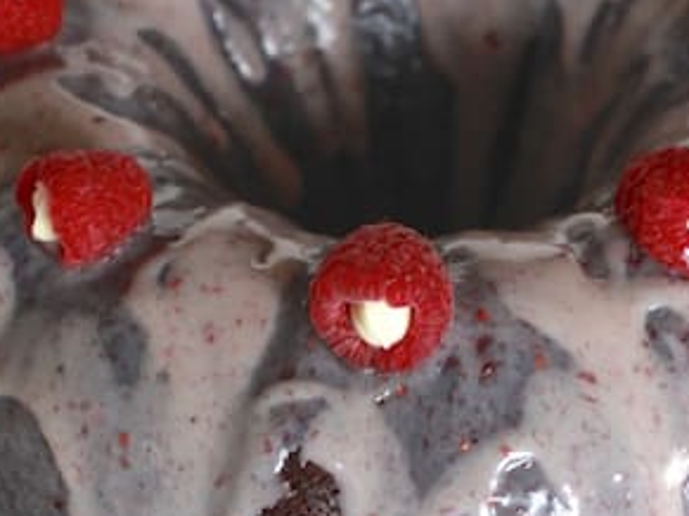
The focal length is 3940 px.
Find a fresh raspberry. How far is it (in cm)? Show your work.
Pixel: (382, 299)
Endpoints: (382, 221), (382, 372)
Apparent span = 372 - 221 = 151 px
Physical span ≈ 2.7 cm
Distance = focal length · physical span / apparent span = 3940 · 2.7 / 151 = 70.5 cm
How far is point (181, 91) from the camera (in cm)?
78.1
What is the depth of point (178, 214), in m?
0.728
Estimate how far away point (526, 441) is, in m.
0.703
